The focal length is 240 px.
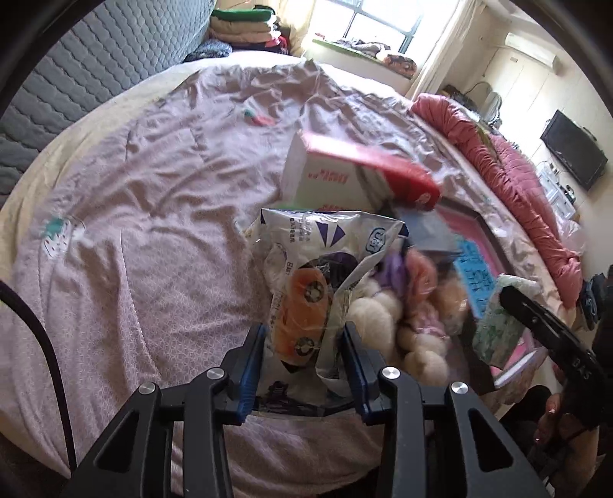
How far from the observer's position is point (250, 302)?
0.177 m

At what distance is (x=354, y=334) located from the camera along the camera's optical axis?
0.101 meters

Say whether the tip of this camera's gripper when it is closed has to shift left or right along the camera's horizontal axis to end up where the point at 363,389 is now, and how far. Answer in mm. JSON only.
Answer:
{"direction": "right", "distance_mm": 21}

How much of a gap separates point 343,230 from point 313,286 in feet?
0.091

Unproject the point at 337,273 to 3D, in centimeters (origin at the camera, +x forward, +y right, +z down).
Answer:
(10.0, 1.4, 0.2)

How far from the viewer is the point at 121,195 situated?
0.190 metres

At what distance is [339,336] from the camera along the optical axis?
0.101m

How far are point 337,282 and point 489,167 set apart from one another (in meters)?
1.100

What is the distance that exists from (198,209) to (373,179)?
17.9 centimetres

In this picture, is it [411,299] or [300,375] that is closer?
[300,375]

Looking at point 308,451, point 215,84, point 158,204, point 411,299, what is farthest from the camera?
point 215,84

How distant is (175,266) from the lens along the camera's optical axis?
6.74 inches

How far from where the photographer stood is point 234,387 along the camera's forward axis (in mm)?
72

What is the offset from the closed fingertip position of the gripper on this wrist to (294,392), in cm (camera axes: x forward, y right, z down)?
(-3.0, -0.5, 2.4)

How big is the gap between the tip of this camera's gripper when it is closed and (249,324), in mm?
55

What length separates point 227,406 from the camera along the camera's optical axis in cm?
6.5

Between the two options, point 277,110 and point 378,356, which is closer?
point 378,356

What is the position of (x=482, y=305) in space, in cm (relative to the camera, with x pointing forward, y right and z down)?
(26.6, 25.6, 5.4)

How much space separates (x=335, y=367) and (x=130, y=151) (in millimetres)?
342

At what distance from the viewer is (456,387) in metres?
0.062

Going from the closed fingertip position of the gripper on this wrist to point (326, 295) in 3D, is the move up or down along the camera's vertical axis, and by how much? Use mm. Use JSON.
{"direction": "up", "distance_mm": 23}

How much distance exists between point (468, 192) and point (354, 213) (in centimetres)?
62.0

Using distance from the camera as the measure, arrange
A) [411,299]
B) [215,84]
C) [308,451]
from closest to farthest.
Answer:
[308,451], [411,299], [215,84]

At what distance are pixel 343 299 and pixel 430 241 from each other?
6.17 inches

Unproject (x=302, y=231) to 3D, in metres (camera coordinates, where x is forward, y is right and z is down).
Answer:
(0.100, -0.001, -0.015)

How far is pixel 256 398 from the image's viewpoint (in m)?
0.099

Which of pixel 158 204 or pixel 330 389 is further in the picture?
pixel 158 204
